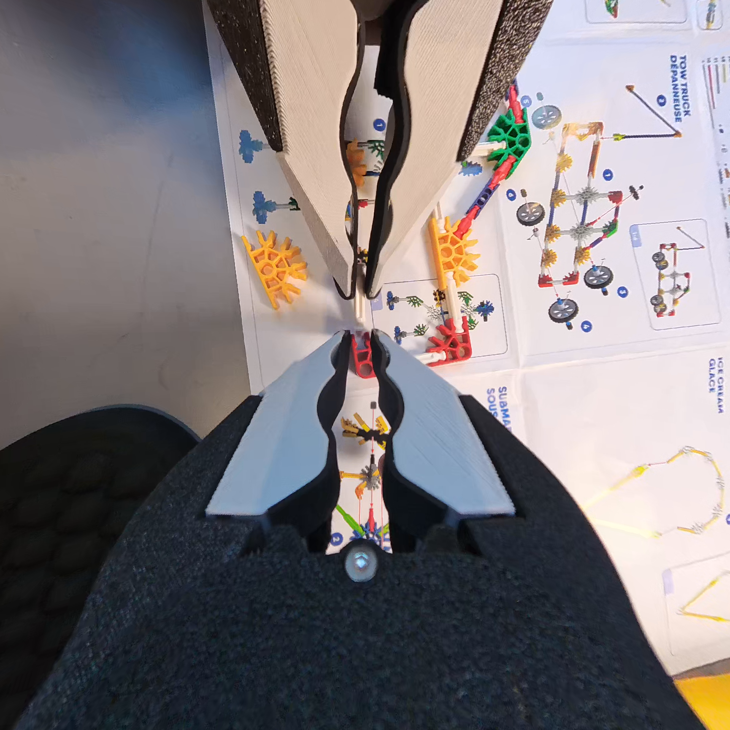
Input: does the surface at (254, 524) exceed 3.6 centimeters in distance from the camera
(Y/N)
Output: Y
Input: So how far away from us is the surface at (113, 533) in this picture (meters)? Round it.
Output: 0.13 meters.
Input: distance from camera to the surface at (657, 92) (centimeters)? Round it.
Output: Estimated at 19 centimeters.
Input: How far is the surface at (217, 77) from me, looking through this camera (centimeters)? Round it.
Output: Around 15 centimeters.
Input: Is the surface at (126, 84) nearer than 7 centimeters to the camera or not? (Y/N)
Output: N
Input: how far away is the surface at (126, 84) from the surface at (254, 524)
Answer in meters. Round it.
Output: Just about 0.21 meters.
